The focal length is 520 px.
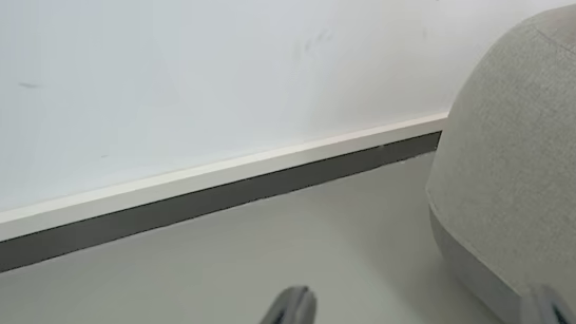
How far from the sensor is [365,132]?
775 millimetres

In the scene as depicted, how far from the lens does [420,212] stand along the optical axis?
737 millimetres

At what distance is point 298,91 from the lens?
2.221 ft

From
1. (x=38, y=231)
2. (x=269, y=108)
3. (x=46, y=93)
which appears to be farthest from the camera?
(x=269, y=108)

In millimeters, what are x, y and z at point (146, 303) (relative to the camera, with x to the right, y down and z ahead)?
(-149, 151, 570)

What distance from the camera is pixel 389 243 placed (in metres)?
0.679

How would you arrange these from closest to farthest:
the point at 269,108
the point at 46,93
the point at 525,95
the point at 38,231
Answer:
1. the point at 525,95
2. the point at 46,93
3. the point at 38,231
4. the point at 269,108

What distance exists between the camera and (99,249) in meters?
0.634

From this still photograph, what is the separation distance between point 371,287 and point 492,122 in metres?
0.253

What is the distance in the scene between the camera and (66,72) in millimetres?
538

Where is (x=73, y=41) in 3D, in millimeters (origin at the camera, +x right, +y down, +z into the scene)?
(-184, -102, 528)

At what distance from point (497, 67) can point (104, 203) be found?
43.4 cm

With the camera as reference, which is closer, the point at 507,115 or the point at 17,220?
the point at 507,115

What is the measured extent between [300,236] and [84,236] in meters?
0.243

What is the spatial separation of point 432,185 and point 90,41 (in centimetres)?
35.6

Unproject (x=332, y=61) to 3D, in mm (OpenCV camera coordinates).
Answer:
(59, -124, 681)

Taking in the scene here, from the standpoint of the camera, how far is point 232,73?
2.039ft

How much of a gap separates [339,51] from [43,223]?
384 mm

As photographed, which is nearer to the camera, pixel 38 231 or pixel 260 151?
pixel 38 231

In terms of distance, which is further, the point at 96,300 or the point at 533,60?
the point at 96,300

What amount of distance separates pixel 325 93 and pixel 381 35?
10.5 cm

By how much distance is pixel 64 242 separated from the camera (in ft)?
2.022

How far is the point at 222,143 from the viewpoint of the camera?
661 mm
